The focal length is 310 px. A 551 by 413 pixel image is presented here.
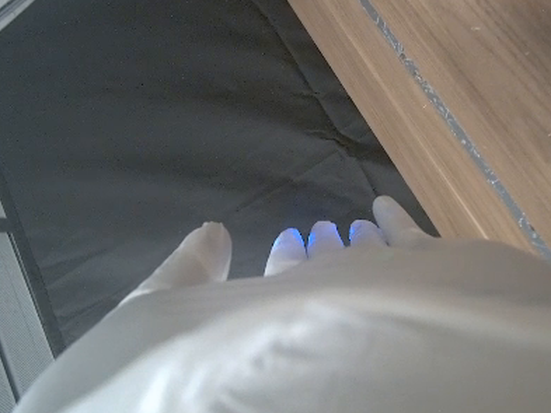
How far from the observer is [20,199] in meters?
0.752

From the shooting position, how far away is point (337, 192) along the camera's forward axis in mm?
583

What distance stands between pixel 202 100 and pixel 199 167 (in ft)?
0.437

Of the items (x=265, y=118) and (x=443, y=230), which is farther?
(x=265, y=118)

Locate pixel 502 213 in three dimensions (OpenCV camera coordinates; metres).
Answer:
(0.196, 0.006, 0.255)

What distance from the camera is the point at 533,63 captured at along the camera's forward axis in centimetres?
15.9

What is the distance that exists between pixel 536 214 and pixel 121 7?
2.899 ft

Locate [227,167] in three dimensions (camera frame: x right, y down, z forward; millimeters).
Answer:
(-93, -72, 641)

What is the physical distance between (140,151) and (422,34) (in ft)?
1.987

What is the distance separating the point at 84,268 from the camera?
0.688 metres

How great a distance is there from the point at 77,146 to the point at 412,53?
728 millimetres

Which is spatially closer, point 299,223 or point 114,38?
point 299,223

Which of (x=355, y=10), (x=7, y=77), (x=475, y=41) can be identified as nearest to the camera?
(x=475, y=41)

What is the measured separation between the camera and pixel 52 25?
0.811m

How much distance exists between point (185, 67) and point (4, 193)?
499 millimetres

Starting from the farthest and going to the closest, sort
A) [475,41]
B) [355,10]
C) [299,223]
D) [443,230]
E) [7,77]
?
1. [7,77]
2. [299,223]
3. [443,230]
4. [355,10]
5. [475,41]

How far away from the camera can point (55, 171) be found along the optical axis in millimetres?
741

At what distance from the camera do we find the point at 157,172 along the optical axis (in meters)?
0.678

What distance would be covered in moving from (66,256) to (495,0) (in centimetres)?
80.6

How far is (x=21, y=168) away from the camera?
0.764 meters

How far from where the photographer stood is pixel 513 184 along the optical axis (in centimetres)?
22.3

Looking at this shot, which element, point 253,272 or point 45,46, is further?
point 45,46

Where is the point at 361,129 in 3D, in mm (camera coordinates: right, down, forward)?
(162, -131, 577)
